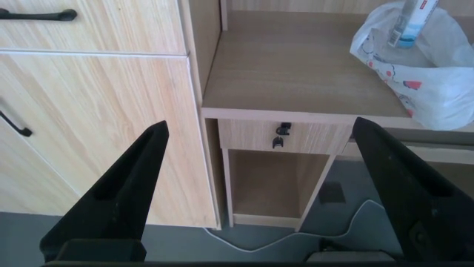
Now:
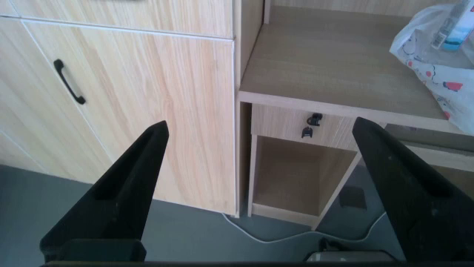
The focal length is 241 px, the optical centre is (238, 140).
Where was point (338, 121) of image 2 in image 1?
[308, 128]
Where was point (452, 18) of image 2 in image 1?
[404, 15]
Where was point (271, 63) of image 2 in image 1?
[233, 73]
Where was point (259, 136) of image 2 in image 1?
[230, 150]
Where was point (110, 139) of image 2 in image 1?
[69, 168]
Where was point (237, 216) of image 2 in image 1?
[219, 229]
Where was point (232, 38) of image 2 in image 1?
[185, 54]
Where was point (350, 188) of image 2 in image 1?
[328, 184]
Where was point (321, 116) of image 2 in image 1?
[289, 125]
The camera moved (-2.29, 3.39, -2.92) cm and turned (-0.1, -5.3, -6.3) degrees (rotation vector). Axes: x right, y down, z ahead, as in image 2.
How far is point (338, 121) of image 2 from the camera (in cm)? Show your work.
Match in image 1: (308, 128)
Lens distortion: small
Corrected for the turn = (308, 128) rotated by (0.1, 5.3, 6.3) degrees = (334, 136)
Disparity in y = 136 - 121 = 15 px
Pixels from centre = 136 - 140 = -4 px
Depth = (focal length * move down - pixels from centre * move ahead) / disparity = (241 * 3.39 - (-4) * (-2.92)) / 15 = (816.99 - 11.68) / 15 = 805.31 / 15 = 53.7 cm
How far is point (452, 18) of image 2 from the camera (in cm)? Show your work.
Match in image 1: (404, 15)
Lens distortion: small
Corrected for the turn = (404, 15) rotated by (0.1, 5.3, 6.3) degrees = (454, 27)
Disparity in y = 27 - 18 = 9 px, too small to triangulate
Depth: about 51.0 cm
